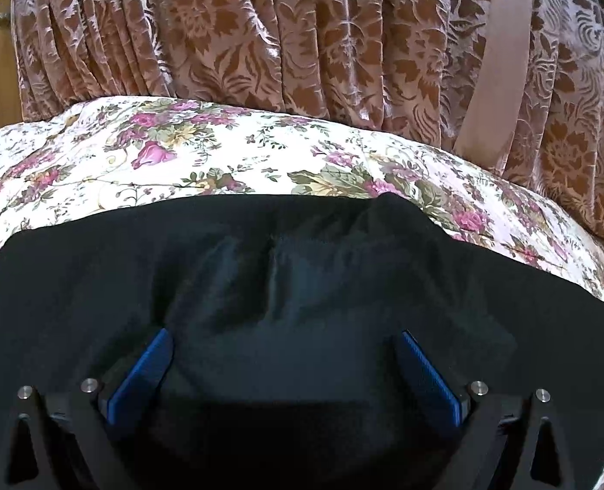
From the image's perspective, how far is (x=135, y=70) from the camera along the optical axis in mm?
358

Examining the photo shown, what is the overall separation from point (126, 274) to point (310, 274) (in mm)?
93

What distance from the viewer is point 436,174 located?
1.069 ft

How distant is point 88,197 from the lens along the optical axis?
19.2cm

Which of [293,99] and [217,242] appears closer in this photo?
[217,242]

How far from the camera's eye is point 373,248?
152mm

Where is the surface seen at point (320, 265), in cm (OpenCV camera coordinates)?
(1.0, 1.1, 14.0)

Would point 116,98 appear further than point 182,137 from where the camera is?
Yes

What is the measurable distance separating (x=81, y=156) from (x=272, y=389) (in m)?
0.362

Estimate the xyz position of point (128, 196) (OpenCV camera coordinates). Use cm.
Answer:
(-15.4, -4.5, 19.8)

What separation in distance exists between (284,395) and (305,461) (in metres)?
0.030

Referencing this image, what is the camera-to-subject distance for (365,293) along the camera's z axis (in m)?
0.134

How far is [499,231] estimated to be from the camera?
0.261 meters

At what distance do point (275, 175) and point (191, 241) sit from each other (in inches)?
5.27

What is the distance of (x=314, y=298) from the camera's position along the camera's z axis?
12.8cm

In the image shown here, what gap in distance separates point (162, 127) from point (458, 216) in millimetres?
398

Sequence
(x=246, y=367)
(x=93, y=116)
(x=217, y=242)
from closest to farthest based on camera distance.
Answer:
(x=246, y=367) → (x=217, y=242) → (x=93, y=116)

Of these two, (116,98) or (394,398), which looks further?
(116,98)

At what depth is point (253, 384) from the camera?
98mm

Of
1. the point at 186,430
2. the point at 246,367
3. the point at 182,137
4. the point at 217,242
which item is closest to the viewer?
the point at 186,430

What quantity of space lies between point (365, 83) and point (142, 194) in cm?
39.7

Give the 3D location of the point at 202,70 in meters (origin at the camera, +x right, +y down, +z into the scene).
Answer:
(-0.176, -0.324, 0.385)

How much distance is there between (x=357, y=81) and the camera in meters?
0.394
